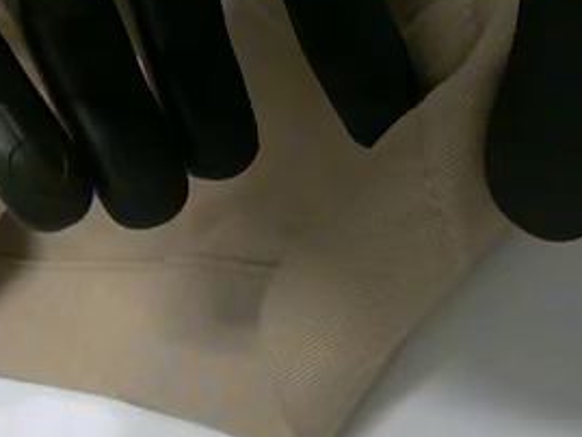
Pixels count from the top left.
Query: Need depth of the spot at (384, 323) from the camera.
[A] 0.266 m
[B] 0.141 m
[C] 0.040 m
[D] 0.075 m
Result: B
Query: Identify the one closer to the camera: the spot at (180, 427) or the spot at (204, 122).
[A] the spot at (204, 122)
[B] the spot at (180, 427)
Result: A
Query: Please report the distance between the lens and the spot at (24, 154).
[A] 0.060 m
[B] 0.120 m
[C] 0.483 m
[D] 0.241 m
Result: B
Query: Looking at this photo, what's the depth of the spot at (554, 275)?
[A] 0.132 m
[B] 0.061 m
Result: A
